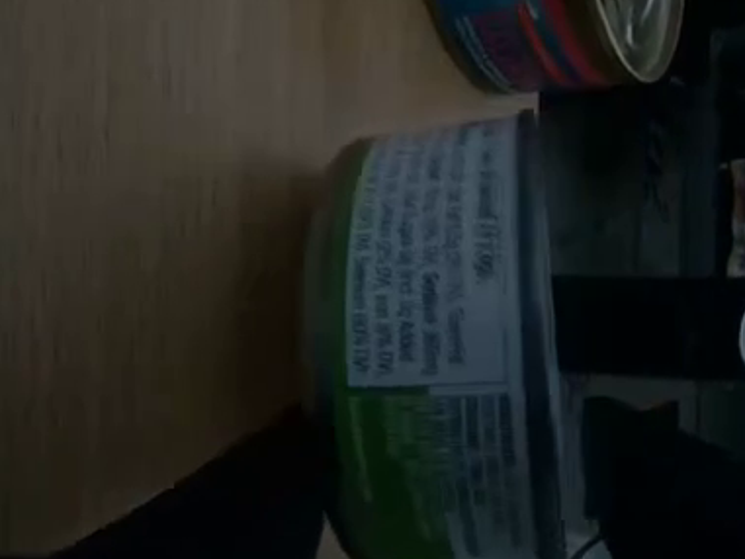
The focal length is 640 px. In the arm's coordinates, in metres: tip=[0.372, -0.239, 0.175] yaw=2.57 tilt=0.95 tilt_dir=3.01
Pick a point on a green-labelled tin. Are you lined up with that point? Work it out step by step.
Green-labelled tin: at (442, 356)
Going straight down, the gripper lands at: (313, 402)
Offset right in the image ≈ -0.021 m (measured parallel to the ground, though from here the point appears right of the landing spot)
Offset up in the image ≈ 0.012 m
Image right, in the arm's axes = (cos(yaw), sin(yaw)) = (cos(2.57), sin(2.57)) = (-0.841, 0.541)
Image up, in the arm's axes = (-sin(yaw), cos(yaw)) = (-0.541, -0.841)
Move = offset right × image right + offset up × image up = -0.021 × (-0.841, 0.541) + 0.012 × (-0.541, -0.841) = (0.011, -0.021) m
Target = tip + move = (0.372, -0.239) + (0.011, -0.021) = (0.383, -0.260) m
Length of the move = √(0.011² + (-0.021)²) = 0.024 m
Lined up (within 0.02 m)? 0.024 ≥ 0.02, so no
